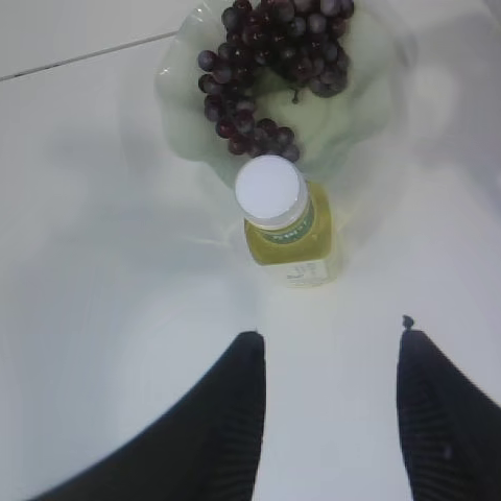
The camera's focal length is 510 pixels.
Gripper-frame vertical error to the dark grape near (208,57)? up: 0.053 m
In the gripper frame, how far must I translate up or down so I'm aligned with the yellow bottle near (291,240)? down: 0.050 m
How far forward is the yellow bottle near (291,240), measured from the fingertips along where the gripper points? 0.205 m
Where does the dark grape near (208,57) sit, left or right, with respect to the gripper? left
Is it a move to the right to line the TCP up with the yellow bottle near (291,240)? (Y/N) N
